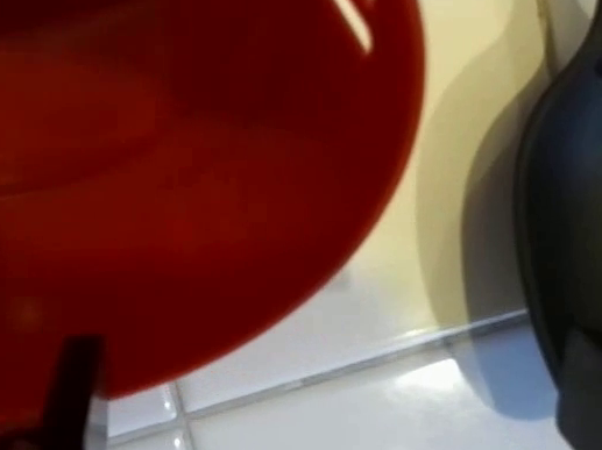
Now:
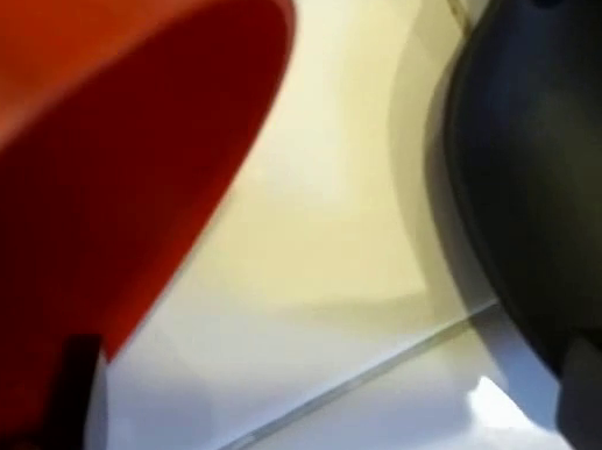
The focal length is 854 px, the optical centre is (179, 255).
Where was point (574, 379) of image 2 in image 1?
on the gripper
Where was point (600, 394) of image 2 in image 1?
on the gripper
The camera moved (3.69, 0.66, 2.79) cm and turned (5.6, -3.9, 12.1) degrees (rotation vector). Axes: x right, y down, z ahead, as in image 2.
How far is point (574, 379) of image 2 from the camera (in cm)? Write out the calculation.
Match in image 1: it moves with the camera, so can't triangulate
Depth ~ 15.3 cm
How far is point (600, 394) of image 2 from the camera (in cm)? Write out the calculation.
Match in image 1: it moves with the camera, so can't triangulate
Depth ~ 14.5 cm
